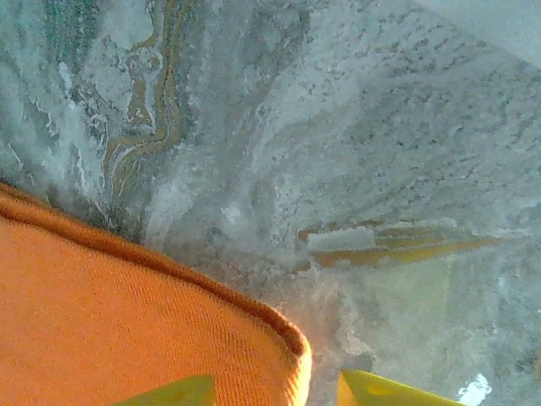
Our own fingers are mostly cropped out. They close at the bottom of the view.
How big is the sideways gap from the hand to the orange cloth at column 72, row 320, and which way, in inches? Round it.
3in left
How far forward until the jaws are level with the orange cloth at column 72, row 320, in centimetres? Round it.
5cm
